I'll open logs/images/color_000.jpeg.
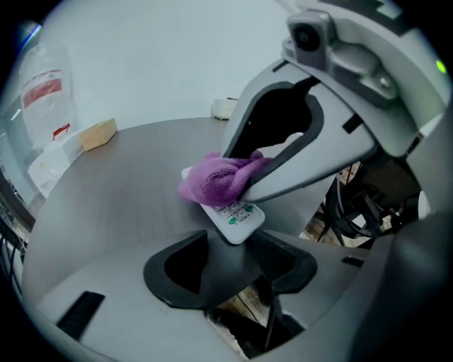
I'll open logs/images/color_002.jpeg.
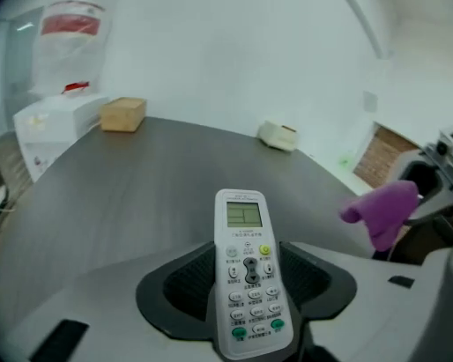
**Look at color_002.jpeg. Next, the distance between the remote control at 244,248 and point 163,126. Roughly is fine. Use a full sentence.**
The remote control at 244,248 and point 163,126 sit about 561 millimetres from each other.

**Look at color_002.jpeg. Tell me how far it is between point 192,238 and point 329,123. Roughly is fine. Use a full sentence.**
Measured point to point, point 192,238 and point 329,123 are 1296 millimetres apart.

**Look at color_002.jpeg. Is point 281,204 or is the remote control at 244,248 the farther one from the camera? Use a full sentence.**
Of point 281,204 and the remote control at 244,248, the one sitting further away is point 281,204.

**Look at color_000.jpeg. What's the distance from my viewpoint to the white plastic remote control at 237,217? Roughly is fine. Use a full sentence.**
By my estimate, the white plastic remote control at 237,217 is 102 millimetres from the camera.

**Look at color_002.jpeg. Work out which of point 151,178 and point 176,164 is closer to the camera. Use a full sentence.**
Of point 176,164 and point 151,178, the one nearer the lens is point 151,178.

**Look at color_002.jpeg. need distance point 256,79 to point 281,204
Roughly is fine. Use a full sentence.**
distance from point 256,79 to point 281,204 is roughly 662 millimetres

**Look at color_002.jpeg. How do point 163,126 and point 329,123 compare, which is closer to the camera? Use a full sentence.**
Out of point 163,126 and point 329,123, closest to the camera is point 163,126.

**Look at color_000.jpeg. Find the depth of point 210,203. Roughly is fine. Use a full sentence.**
The distance from the camera to point 210,203 is 86 millimetres.

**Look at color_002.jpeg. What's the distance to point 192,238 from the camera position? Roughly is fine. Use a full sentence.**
Measured from the camera, point 192,238 is 174 millimetres away.

